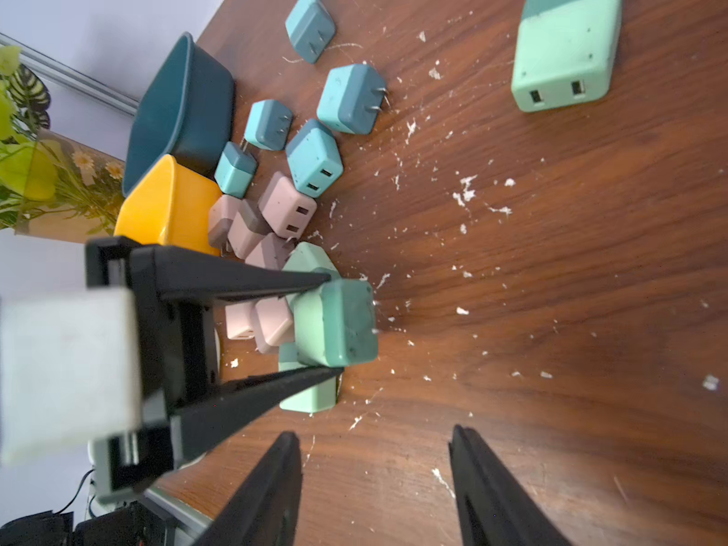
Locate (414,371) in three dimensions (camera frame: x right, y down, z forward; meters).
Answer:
(0.032, 0.058, 0.193)

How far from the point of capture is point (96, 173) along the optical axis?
522 millimetres

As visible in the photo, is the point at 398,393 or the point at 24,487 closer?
the point at 398,393

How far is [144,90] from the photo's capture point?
722 millimetres

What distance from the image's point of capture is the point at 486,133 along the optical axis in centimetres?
19.0

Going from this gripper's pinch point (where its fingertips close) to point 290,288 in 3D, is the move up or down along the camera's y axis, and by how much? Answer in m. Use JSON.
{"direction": "up", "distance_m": 0.043}

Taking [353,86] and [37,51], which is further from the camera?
[37,51]

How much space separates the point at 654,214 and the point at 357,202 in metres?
0.181

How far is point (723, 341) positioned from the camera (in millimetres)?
113

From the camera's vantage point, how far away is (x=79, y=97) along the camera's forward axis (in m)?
0.685

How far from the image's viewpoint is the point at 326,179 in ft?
0.882

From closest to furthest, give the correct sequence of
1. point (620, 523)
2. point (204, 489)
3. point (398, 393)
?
point (620, 523) → point (398, 393) → point (204, 489)

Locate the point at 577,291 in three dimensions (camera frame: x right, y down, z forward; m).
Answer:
(0.102, 0.008, 0.146)

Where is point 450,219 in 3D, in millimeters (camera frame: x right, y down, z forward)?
(56, -32, 196)

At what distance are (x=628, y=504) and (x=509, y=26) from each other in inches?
9.57

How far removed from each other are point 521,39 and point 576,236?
9.9 cm

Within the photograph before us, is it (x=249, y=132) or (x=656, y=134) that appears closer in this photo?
(x=656, y=134)

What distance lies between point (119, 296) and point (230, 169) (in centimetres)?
32.0

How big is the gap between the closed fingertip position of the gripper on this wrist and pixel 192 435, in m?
0.083

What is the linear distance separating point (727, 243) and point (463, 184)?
11.7 centimetres

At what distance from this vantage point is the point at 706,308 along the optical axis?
0.118m

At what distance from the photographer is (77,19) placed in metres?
0.577

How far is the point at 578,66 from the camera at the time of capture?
13.9cm

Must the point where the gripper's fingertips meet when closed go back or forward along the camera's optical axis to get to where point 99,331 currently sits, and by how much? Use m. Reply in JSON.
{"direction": "back", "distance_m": 0.028}

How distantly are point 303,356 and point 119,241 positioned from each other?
10.3 cm

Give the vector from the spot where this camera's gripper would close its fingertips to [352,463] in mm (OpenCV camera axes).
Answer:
(-9, 72, 116)

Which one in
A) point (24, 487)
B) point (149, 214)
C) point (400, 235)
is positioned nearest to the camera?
point (400, 235)
